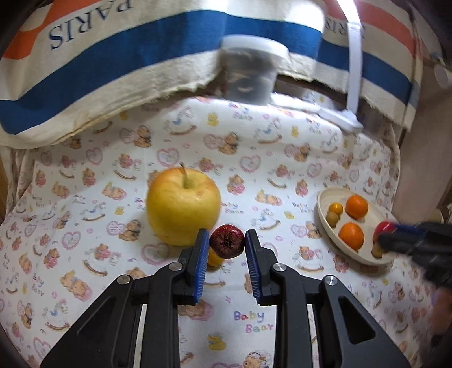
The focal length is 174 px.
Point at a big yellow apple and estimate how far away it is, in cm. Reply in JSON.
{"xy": [183, 206], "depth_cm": 16.1}
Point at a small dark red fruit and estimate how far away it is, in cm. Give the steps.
Location: (227, 241)
Endpoints: (217, 228), (239, 255)
Apparent size = √((239 − 217)² + (255 − 228)²) = 35 px
True size ≈ 2.6 cm
Depth = focal length × true size / apparent size = 174 × 2.6 / 35 = 12.9 cm
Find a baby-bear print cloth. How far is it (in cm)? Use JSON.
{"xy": [282, 159], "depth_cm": 28.2}
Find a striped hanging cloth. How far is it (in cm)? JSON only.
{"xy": [118, 73], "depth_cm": 14.3}
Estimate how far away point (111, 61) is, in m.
0.129
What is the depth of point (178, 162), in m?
0.265
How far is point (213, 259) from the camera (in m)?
0.169
